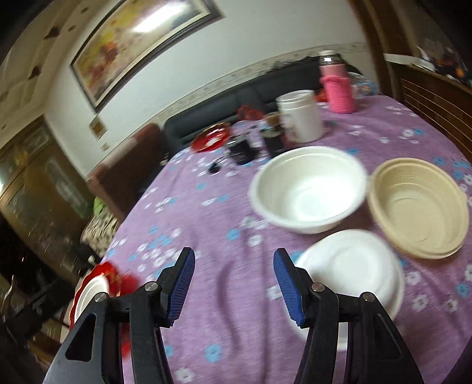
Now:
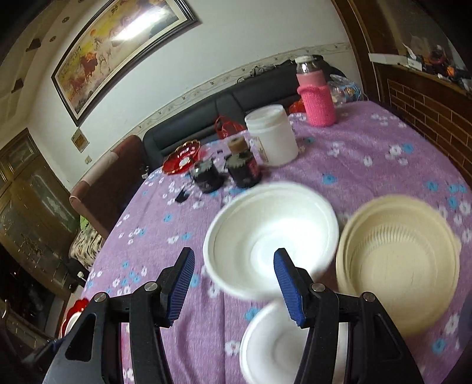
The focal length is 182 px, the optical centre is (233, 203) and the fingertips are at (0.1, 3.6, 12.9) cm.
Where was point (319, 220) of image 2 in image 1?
[350, 175]
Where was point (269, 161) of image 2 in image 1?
[299, 137]
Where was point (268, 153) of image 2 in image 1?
[298, 130]
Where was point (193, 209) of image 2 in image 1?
[228, 177]
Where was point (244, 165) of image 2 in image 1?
[278, 136]
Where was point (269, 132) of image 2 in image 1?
[300, 111]
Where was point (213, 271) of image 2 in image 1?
[263, 209]
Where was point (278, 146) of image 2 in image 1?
[307, 124]
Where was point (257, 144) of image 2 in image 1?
[289, 122]
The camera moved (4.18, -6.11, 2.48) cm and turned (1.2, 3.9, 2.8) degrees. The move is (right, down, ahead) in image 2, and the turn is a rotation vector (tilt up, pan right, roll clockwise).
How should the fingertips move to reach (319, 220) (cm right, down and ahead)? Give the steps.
Same point in image 1: (350, 175)
Lens distortion: too large to triangulate
Depth: about 18.2 cm
Right of the camera: about 9.5 cm
Down from the camera: about 1.9 cm
Offset = (right, down, depth) - fingertips = (9.5, 1.9, 18.2) - (0.1, 3.6, 12.9) = (9.4, -1.7, 5.3) cm
Is that point where the fingertips would close? no
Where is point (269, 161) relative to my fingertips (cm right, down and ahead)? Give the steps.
Same point in image 1: (299, 137)
Lens distortion: too large to triangulate
Depth: about 35.2 cm
Right of the camera: about 7.3 cm
Down from the camera: about -8.6 cm
Offset = (right, down, depth) - fingertips = (7.3, -8.6, 35.2) - (0.1, 3.6, 12.9) = (7.2, -12.2, 22.3) cm
Is that point where the fingertips would close? no
